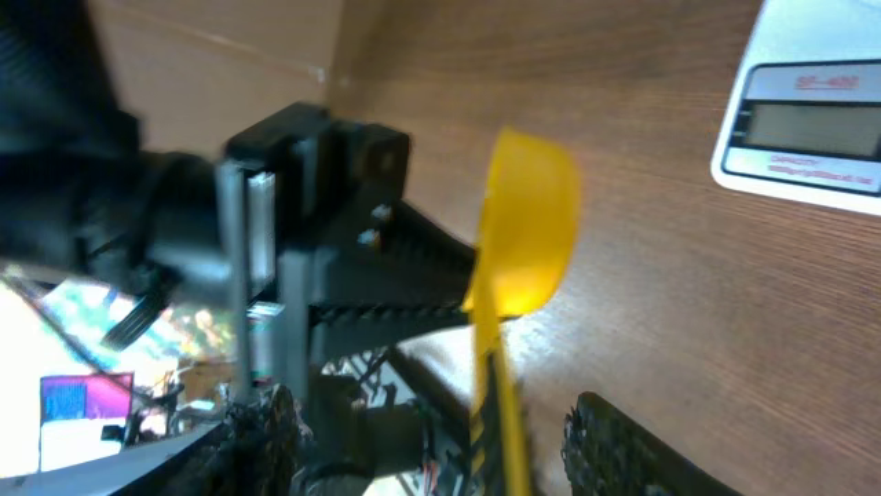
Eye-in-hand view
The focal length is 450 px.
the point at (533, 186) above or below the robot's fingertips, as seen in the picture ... Above
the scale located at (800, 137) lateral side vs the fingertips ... Right
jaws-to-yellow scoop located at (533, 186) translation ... 2.9 centimetres right, 3.2 centimetres up, 5.9 centimetres forward
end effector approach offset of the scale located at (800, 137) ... 14.6 centimetres
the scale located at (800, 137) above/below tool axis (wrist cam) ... 3.1 centimetres up
